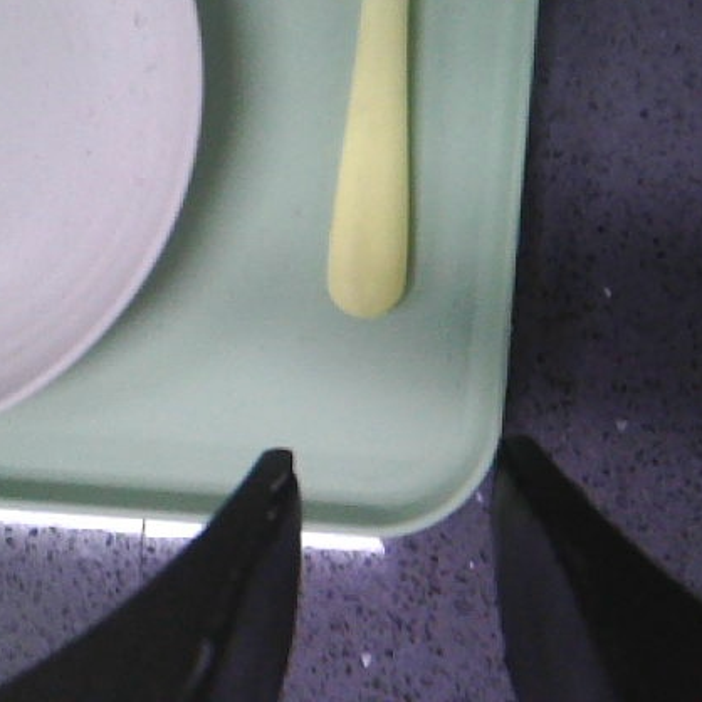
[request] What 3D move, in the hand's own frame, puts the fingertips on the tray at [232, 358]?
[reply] Move the gripper 4.9 centimetres to the left, 3.3 centimetres down and 11.4 centimetres forward.
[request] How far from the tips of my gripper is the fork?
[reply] Roughly 12.2 centimetres.
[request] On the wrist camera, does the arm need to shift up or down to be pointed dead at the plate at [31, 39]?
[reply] Direction: up.
